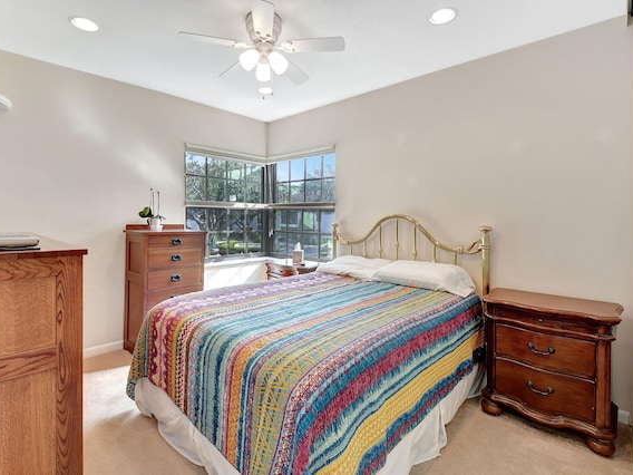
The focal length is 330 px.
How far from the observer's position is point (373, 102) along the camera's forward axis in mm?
3463

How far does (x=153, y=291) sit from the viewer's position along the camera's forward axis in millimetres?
3057

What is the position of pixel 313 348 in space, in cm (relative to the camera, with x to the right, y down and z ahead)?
(-1, 48, 146)

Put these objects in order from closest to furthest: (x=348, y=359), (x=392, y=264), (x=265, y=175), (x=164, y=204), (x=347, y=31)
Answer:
(x=348, y=359) < (x=347, y=31) < (x=392, y=264) < (x=164, y=204) < (x=265, y=175)

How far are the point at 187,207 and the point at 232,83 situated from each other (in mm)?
1475

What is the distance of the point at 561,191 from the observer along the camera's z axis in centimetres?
241

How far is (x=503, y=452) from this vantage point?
1892mm

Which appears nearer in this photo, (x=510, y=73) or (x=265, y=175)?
(x=510, y=73)

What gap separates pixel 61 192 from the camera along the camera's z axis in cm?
291

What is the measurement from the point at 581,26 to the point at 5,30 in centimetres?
399

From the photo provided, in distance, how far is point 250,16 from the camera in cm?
209

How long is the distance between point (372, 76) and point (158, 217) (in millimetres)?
2476

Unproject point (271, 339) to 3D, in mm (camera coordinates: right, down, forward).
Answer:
(-210, 471, 1537)

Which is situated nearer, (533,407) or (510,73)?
(533,407)

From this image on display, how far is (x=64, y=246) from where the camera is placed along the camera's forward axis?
1.19m

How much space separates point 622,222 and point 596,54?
44.9 inches

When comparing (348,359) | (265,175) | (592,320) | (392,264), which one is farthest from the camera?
(265,175)

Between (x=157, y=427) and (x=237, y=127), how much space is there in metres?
3.37

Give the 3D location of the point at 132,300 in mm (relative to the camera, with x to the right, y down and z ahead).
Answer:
(-1808, 616, 3220)

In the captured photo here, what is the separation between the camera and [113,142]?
3.19 metres

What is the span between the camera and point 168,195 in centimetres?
362

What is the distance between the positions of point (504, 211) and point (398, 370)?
173cm
